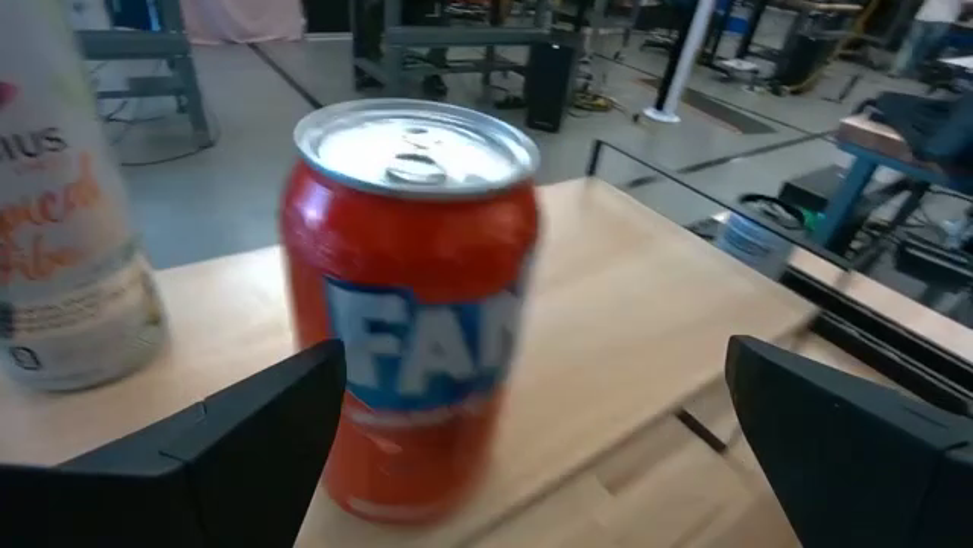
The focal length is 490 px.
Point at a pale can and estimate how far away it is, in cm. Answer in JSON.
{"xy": [69, 229], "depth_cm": 16.2}
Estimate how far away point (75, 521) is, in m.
0.046
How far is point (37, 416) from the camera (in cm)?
18.2
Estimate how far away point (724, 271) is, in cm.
32.2
